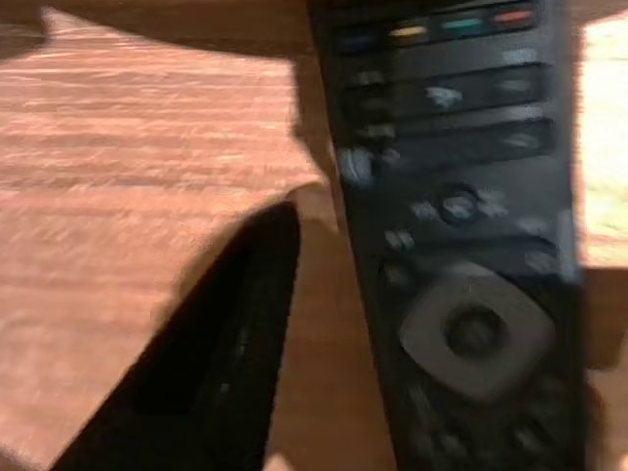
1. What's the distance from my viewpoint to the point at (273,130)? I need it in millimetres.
The estimated depth of the point at (273,130) from the camera is 147mm.
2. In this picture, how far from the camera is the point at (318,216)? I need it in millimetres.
The estimated depth of the point at (318,216) from the camera is 151mm.
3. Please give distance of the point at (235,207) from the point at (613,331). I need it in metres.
In the real scene, the point at (235,207) and the point at (613,331) are separated by 0.096m, point to point.
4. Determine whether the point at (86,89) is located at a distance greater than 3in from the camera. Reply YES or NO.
YES
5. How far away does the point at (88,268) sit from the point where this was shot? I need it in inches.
The distance from the camera to the point at (88,268) is 6.9in.
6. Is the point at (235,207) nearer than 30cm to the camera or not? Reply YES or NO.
YES
